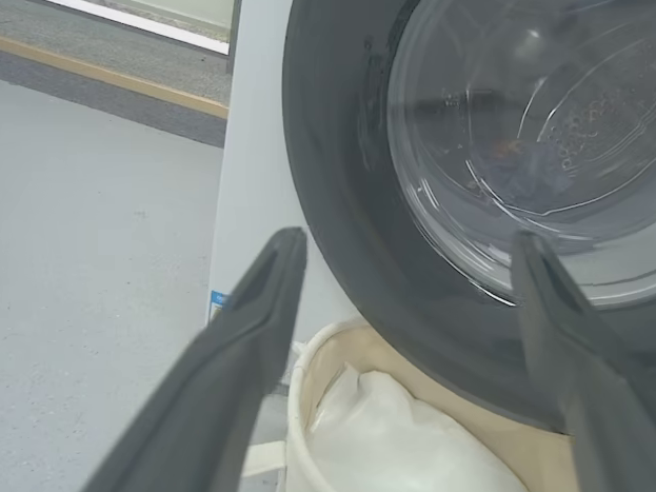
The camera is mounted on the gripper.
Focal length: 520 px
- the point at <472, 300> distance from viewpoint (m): 0.514
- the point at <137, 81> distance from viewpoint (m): 1.375
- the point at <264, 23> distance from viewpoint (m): 0.481
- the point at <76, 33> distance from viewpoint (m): 1.504
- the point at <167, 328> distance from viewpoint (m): 0.830
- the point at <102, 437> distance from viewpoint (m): 0.659
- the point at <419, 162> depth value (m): 0.515
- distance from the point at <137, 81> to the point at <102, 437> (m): 0.983
